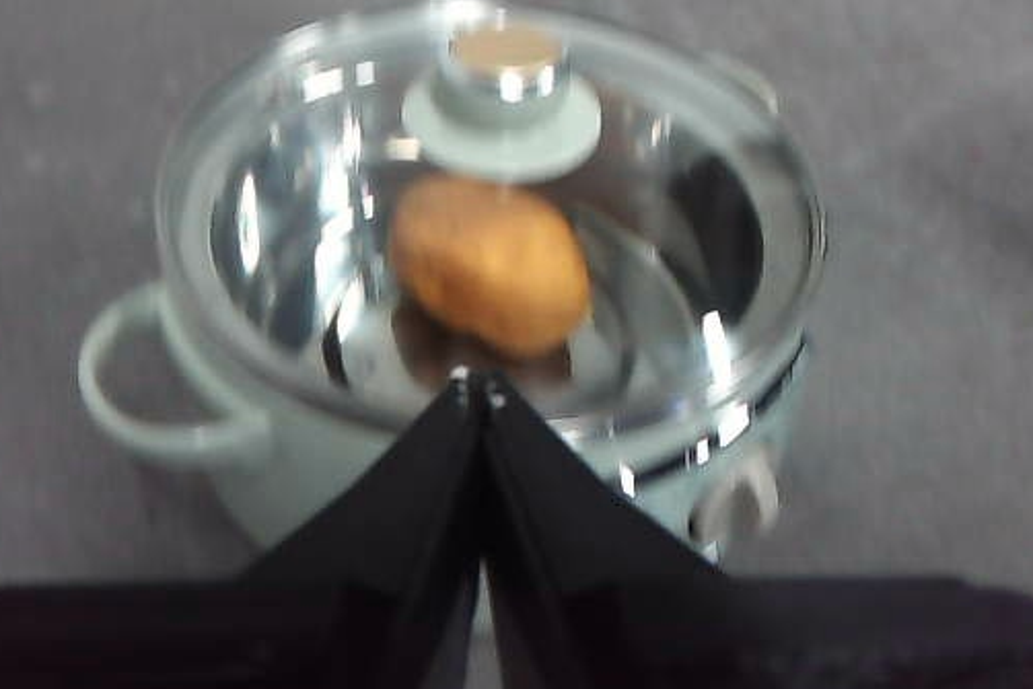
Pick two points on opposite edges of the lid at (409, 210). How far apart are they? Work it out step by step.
Actual span: about 23.9 cm
Edges: (159, 199), (821, 229)
Span in pixels = sqrt((821 - 159)^2 + (229 - 199)^2) = 663 px
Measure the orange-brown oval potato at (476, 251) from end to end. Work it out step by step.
Actual span: about 9.0 cm
Edges: (396, 213), (587, 305)
Span in pixels = sqrt((587 - 396)^2 + (305 - 213)^2) = 212 px
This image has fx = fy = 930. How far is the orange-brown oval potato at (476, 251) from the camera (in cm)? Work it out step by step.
Depth = focal length * actual span / span in pixels = 930 * 9.0 / 212 = 39.5 cm
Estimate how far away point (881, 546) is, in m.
0.39
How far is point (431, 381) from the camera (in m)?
0.41
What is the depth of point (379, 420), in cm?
26.8
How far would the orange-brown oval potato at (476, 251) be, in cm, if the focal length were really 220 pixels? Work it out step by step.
Depth = focal length * actual span / span in pixels = 220 * 9.0 / 212 = 9.3 cm
